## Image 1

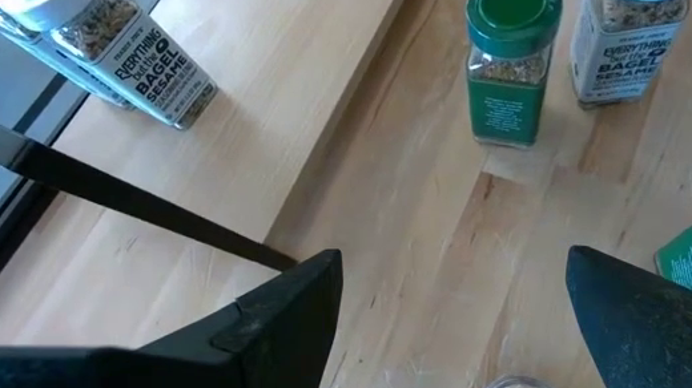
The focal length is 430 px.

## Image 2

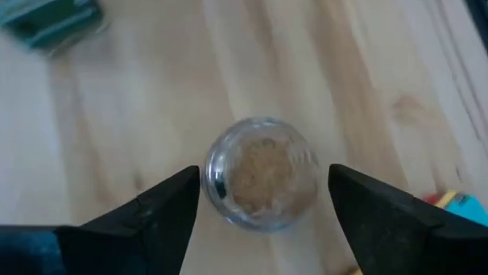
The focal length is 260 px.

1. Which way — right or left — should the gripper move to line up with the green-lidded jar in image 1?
Right
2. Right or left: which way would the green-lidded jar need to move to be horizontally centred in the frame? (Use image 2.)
Right
